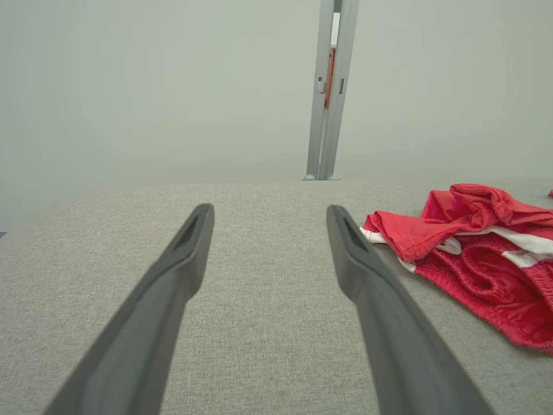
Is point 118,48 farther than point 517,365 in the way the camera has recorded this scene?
Yes

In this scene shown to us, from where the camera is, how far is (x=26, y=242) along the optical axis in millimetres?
333

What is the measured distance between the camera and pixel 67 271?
28.6 centimetres

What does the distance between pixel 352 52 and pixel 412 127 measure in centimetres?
26.4

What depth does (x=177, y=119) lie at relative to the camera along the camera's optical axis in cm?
69.3

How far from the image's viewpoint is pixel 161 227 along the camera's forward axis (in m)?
0.350

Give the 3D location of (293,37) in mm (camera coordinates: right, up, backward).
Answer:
(39, 390, -631)

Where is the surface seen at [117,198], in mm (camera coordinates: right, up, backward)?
(-249, 14, -426)

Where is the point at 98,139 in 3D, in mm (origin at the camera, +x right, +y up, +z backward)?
(-464, 177, -696)

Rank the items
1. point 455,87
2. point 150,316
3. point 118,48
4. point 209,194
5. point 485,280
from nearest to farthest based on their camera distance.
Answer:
point 150,316
point 485,280
point 209,194
point 118,48
point 455,87

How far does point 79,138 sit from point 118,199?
1.348 feet

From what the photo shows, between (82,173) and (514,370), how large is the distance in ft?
2.989

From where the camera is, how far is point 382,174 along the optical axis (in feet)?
2.729

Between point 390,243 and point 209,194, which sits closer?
point 390,243

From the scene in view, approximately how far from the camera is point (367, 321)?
74mm

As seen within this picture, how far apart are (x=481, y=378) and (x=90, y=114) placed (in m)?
0.843

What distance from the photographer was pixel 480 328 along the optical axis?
0.247 meters

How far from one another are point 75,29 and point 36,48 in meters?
0.107

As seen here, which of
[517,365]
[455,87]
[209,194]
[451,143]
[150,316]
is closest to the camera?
[150,316]

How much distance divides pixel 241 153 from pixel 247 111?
0.371 feet

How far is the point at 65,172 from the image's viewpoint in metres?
0.729

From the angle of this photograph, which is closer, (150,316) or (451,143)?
(150,316)

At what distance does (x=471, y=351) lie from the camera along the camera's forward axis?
230 mm
